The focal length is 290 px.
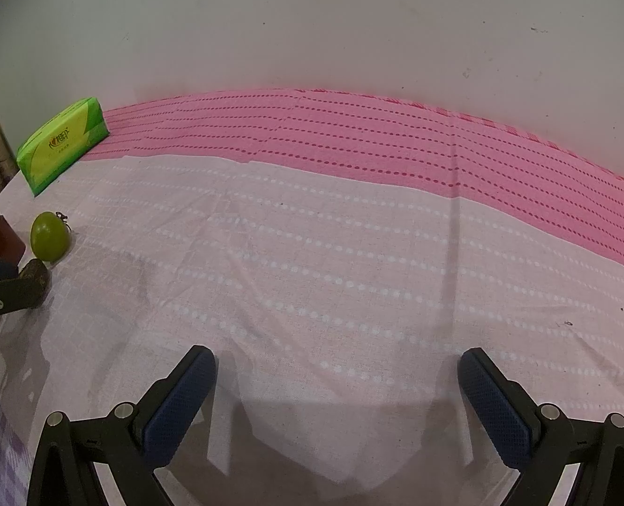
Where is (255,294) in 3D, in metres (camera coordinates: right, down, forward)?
(-0.026, 0.019, 0.132)

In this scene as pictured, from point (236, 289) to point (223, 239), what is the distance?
0.04 meters

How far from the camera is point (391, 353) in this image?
0.360ft

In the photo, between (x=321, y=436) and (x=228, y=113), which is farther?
(x=228, y=113)

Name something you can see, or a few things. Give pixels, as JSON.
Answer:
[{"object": "dark fruit", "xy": [37, 271]}]

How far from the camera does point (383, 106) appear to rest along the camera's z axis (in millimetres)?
247

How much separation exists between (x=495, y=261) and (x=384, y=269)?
64 millimetres

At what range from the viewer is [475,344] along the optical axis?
10.6 centimetres

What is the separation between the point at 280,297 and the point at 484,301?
0.10m

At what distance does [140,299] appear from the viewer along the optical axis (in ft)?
0.44

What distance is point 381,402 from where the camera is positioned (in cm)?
9.7

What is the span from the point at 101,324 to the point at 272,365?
0.10 meters

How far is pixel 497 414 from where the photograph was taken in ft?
0.21

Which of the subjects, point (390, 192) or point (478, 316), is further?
point (390, 192)

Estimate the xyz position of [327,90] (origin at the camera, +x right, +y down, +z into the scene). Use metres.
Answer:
(0.013, -0.173, 0.273)

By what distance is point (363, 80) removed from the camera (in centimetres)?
26.0

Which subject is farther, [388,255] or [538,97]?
[538,97]

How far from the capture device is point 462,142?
0.681ft
